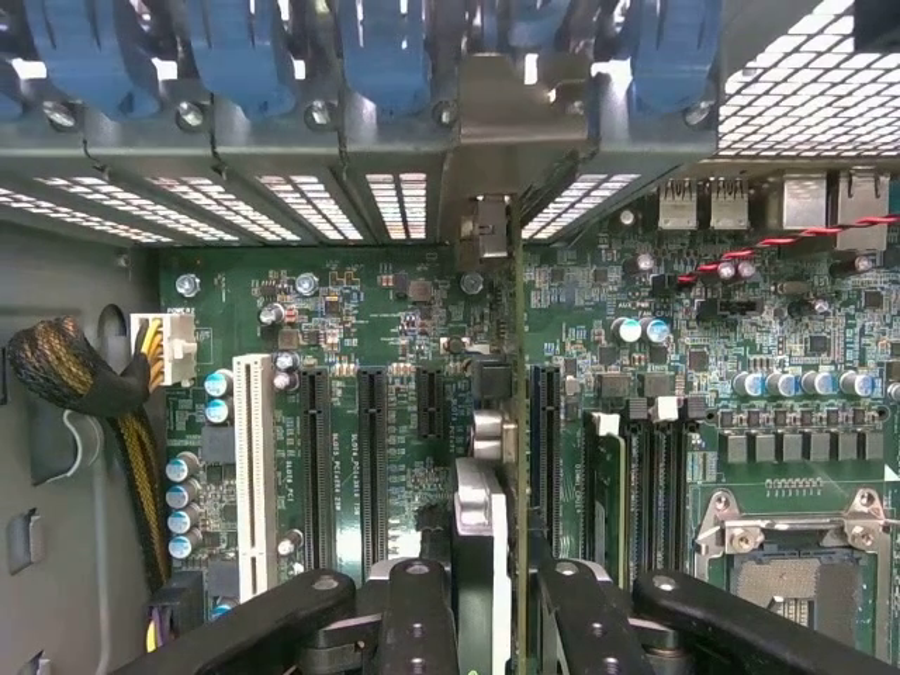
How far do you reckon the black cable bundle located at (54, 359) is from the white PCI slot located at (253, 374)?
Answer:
0.063 metres
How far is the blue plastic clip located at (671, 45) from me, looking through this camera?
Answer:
The camera is 0.077 metres from the blue plastic clip located at (671, 45).
